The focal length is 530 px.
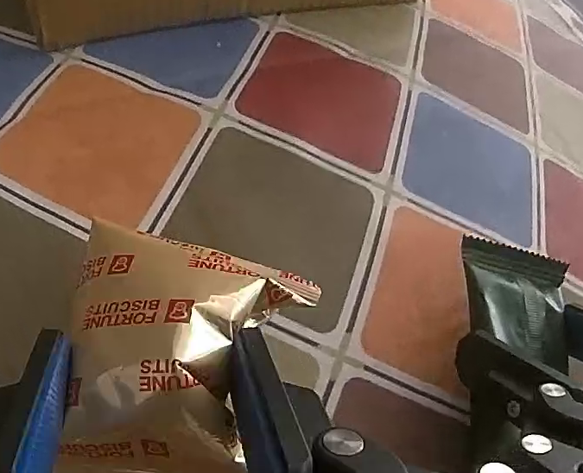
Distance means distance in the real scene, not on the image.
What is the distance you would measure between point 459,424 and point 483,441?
0.058ft

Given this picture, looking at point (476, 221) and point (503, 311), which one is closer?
point (503, 311)

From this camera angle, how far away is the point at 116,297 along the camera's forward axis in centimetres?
11.6

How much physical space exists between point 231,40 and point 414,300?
5.74 inches

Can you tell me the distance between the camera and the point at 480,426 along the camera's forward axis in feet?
0.510

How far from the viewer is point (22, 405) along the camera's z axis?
0.265 ft

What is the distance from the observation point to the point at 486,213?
22.3cm

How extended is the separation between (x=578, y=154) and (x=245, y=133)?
0.191 m

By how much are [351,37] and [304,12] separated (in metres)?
0.029

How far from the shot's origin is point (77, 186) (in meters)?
0.179

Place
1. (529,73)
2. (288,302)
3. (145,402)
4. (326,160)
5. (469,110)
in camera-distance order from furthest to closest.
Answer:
1. (529,73)
2. (469,110)
3. (326,160)
4. (288,302)
5. (145,402)

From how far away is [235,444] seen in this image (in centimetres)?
11.0

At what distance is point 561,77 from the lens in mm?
306

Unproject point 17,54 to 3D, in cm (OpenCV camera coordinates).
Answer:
(-12.0, -8.3, 20.6)

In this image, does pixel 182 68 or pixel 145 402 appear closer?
pixel 145 402

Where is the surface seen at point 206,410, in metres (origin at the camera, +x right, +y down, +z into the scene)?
(-0.016, 0.036, 0.106)

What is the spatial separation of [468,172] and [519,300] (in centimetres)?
7.6

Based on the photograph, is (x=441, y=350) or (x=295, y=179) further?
(x=295, y=179)

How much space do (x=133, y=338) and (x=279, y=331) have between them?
2.80 inches

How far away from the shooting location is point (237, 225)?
18.8 centimetres

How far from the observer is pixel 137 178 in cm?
18.8

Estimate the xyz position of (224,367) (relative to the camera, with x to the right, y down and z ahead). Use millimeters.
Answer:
(-14, 28, 112)

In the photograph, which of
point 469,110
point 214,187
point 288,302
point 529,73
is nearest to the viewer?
point 288,302
